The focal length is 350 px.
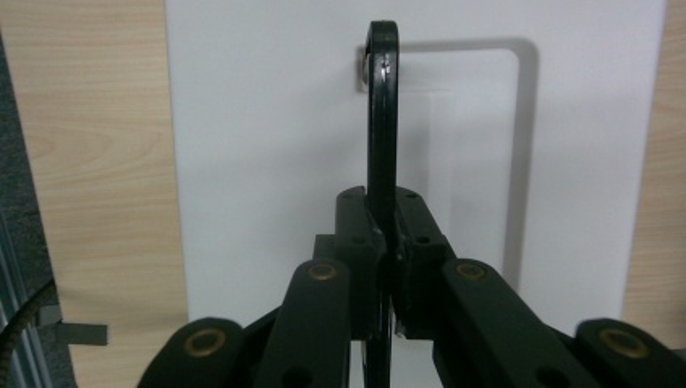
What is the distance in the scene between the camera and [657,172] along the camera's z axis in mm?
335

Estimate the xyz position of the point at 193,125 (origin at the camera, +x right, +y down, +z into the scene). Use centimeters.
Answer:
(-10.7, -4.9, 24.9)

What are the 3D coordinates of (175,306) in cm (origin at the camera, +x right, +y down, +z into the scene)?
(-15.8, 10.5, 32.8)

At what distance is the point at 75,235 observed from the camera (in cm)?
31.1

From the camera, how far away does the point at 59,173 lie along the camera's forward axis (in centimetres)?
30.1

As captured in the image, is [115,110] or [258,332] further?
[115,110]

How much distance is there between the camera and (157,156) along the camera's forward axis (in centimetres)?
30.4

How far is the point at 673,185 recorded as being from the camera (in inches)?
13.33

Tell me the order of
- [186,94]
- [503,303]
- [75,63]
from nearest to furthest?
[503,303], [186,94], [75,63]

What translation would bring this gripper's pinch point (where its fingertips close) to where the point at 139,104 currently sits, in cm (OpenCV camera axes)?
(-18.2, -8.4, 18.2)

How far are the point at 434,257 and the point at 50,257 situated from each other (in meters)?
0.37

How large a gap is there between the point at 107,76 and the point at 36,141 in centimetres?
8.3

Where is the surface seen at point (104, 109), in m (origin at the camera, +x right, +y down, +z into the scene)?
(-0.202, -0.072, 0.295)

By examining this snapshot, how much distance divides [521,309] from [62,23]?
0.38m

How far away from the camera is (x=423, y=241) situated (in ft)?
0.27

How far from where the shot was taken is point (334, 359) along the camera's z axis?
5.2 cm

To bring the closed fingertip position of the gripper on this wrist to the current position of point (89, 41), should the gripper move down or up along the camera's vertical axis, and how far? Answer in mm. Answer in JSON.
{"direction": "up", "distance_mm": 133}

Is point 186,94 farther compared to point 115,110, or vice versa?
point 115,110

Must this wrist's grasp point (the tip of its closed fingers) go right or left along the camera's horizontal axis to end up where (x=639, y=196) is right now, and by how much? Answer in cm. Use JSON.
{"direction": "right", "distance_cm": 27.8}

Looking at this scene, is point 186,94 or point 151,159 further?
point 151,159

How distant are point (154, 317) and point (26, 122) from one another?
0.20 meters

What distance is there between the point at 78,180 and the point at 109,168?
0.03 m

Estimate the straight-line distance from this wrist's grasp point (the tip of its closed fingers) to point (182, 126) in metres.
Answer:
0.20

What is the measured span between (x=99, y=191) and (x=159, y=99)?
0.10 m

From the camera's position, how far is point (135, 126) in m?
0.30

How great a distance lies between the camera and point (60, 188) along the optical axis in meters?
0.30

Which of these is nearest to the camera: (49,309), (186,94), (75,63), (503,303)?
(503,303)
